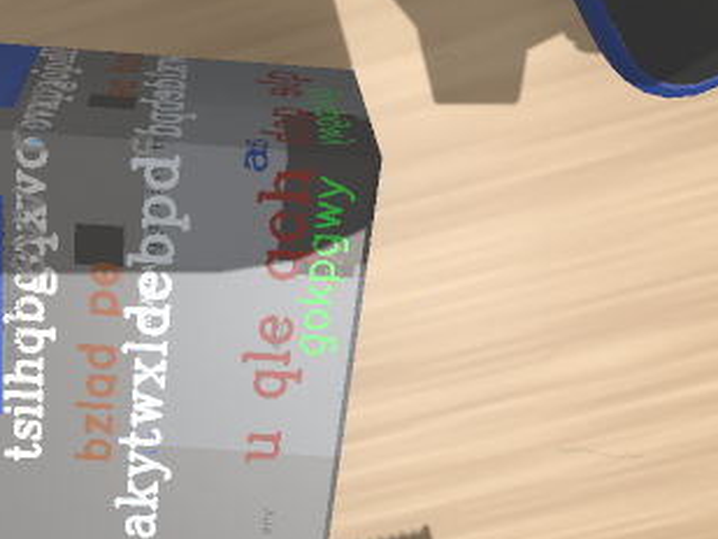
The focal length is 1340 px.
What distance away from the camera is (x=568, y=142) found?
0.170m

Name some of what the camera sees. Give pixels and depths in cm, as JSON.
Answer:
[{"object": "box", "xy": [77, 338], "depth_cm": 13.8}]

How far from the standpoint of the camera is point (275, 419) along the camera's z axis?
144 mm

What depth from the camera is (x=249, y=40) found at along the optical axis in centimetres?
16.0

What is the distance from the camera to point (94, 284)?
135 mm

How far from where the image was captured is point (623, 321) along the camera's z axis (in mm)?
181
